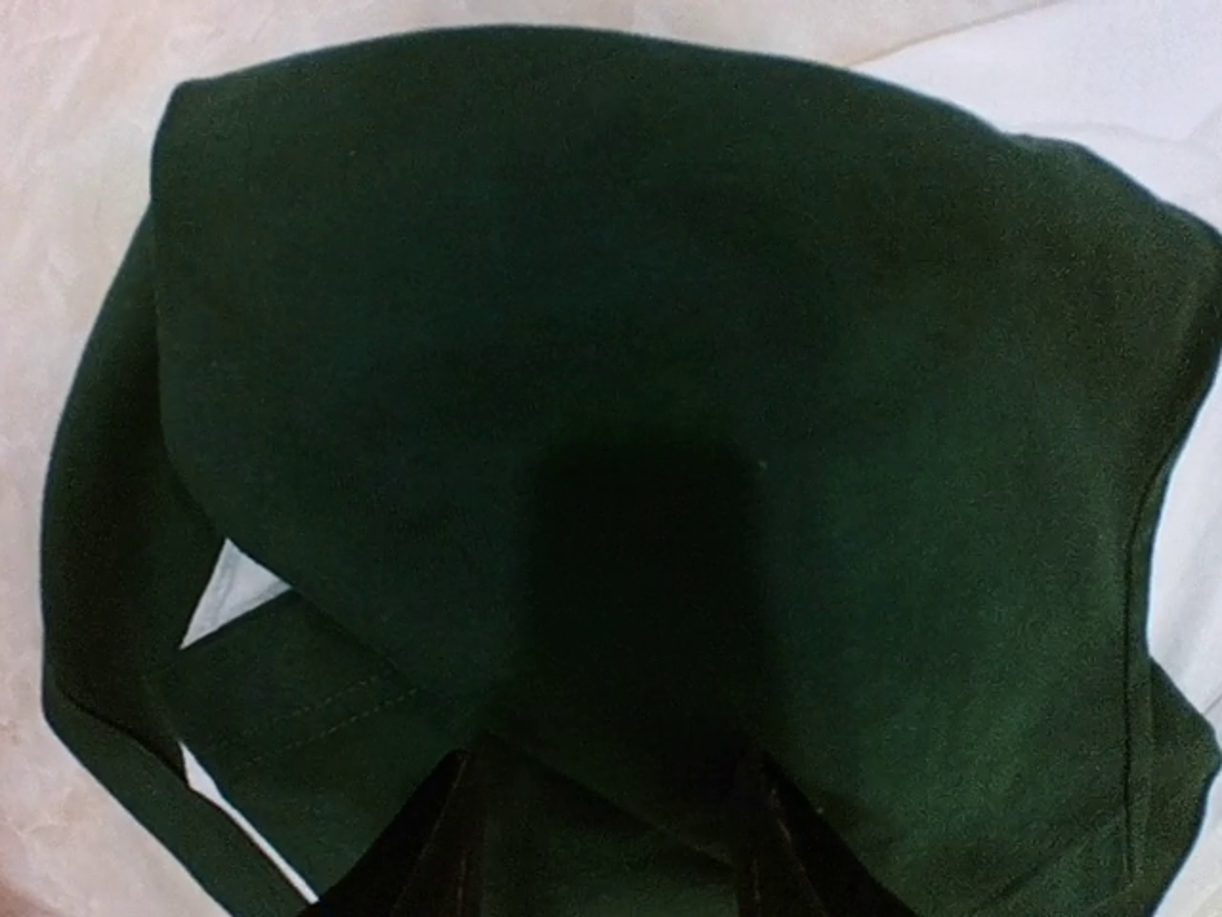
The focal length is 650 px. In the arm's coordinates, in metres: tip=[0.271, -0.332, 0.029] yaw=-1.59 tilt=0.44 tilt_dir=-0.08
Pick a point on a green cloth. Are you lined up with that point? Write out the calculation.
Green cloth: at (663, 402)
Going straight down, the gripper lands at: (605, 744)
Offset right in the image ≈ 0.010 m
Offset up in the image ≈ 0.060 m
Image right, in the arm's axes = (cos(yaw), sin(yaw)) = (cos(-1.59), sin(-1.59)) = (-0.019, -1.000)
Image up, in the arm's axes = (-sin(yaw), cos(yaw)) = (1.000, -0.019)
Move = offset right × image right + offset up × image up = 0.010 × (-0.019, -1.000) + 0.060 × (1.000, -0.019) = (0.060, -0.011) m
Target = tip + move = (0.271, -0.332) + (0.060, -0.011) = (0.331, -0.343) m
Distance to move = √(0.060² + (-0.011)²) = 0.061 m
Lined up (within 0.02 m)? 0.061 ≥ 0.02, so no
